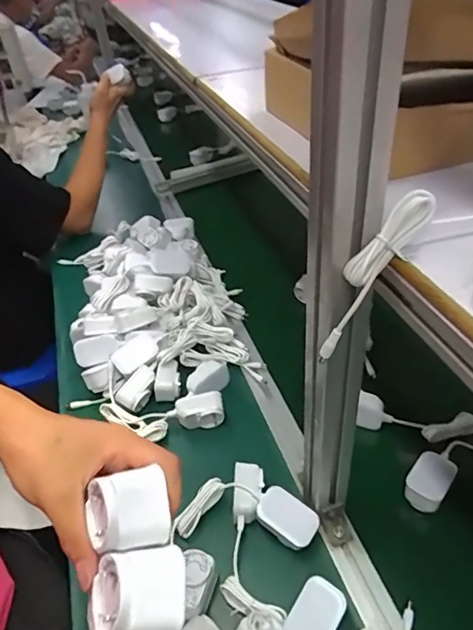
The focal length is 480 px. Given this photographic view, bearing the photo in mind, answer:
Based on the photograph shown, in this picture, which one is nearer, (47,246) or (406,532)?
(406,532)

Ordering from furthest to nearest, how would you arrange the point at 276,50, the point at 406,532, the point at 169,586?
the point at 406,532 → the point at 276,50 → the point at 169,586

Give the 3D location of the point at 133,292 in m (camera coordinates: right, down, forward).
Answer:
(-0.185, -0.040, 0.862)

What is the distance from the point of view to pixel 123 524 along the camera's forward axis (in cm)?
26.5

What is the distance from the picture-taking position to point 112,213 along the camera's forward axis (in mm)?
1698

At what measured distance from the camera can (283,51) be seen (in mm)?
509

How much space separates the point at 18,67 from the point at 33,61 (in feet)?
2.039

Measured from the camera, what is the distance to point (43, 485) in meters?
0.290

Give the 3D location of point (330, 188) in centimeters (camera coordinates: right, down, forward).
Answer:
(6.2, -8.4, 31.7)

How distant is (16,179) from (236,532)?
939 millimetres

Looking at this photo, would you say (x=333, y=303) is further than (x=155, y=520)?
Yes

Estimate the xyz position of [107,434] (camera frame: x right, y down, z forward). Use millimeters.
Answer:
(-84, 78, 312)

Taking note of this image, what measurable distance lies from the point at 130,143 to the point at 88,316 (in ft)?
2.963

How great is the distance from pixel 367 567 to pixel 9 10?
2.603 meters

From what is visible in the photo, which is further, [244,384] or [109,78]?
[109,78]

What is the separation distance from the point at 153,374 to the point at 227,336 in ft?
0.449

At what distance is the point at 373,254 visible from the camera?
335 millimetres

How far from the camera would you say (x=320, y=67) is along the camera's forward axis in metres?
0.289

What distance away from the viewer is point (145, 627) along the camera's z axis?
0.239 meters

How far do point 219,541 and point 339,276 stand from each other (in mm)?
386

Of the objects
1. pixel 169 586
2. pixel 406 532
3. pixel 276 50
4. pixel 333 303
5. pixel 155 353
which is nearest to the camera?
pixel 169 586

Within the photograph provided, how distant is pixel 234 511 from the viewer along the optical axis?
0.590m

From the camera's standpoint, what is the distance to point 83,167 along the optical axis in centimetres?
123.8
